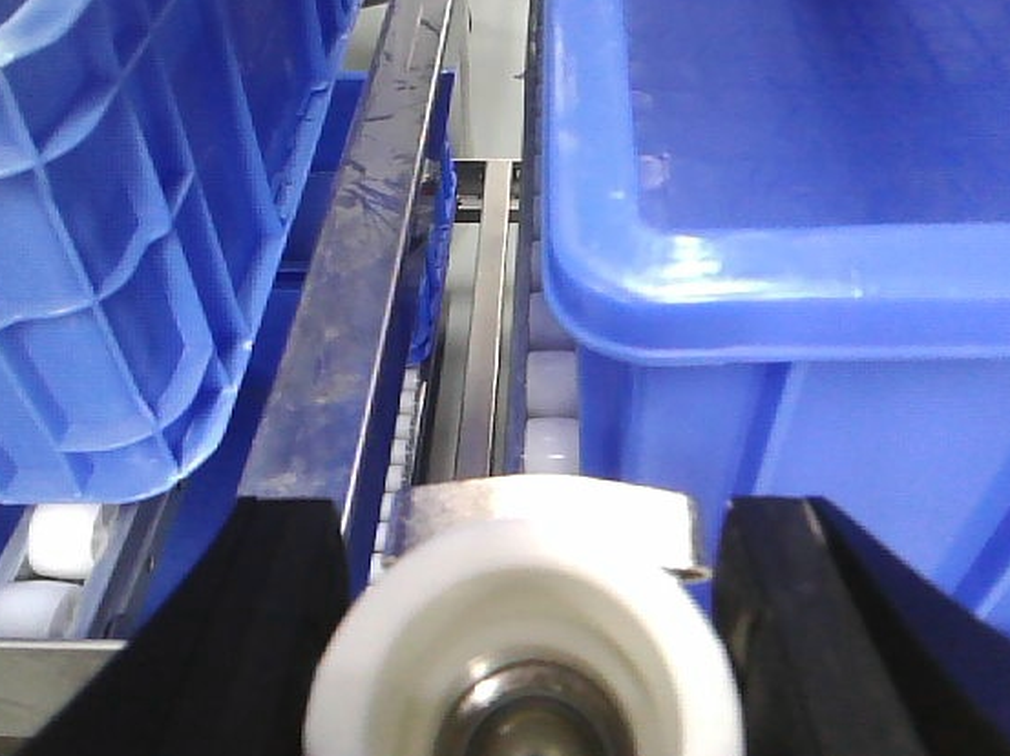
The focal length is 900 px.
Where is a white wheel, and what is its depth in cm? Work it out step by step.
Location: (68, 539)
Edge pixels: (28, 542), (105, 542)
Span in pixels = 105 - 28 = 77 px
True span ≈ 2.9 cm
Depth = focal length * true span / span in pixels = 900 * 2.9 / 77 = 33.9 cm
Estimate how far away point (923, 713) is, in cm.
7.5
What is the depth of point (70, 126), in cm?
23.3
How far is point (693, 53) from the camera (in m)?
0.515
